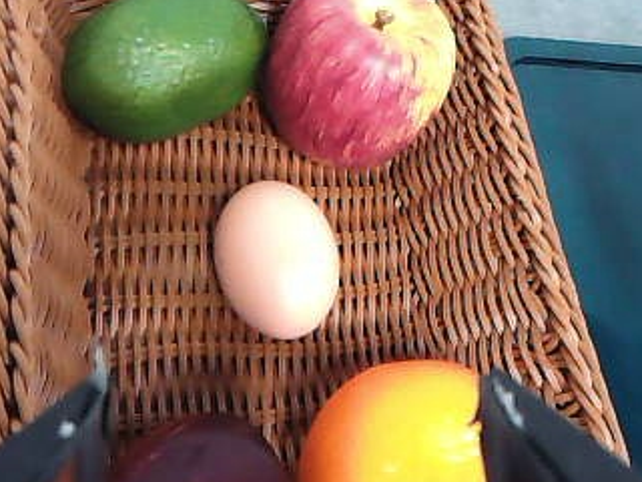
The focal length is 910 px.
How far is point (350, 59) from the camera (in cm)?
32.4
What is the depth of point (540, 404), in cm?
11.6
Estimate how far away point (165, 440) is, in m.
0.26
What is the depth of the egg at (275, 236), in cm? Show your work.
Real span: about 5.6 cm
Edges: (275, 181), (275, 336)
Span in pixels = 336 - 181 = 155 px
Depth = focal length * real span / span in pixels = 910 * 5.6 / 155 = 32.9 cm
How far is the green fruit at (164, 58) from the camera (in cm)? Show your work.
Real span: about 7.7 cm
Edges: (67, 100), (259, 19)
Span in pixels = sqrt((259 - 67)^2 + (100 - 19)^2) = 208 px
Depth = focal length * real span / span in pixels = 910 * 7.7 / 208 = 33.7 cm
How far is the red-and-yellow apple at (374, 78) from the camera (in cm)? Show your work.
Real span: about 6.8 cm
Edges: (275, 29), (437, 109)
Span in pixels = sqrt((437 - 275)^2 + (109 - 29)^2) = 181 px
Depth = focal length * real span / span in pixels = 910 * 6.8 / 181 = 34.2 cm
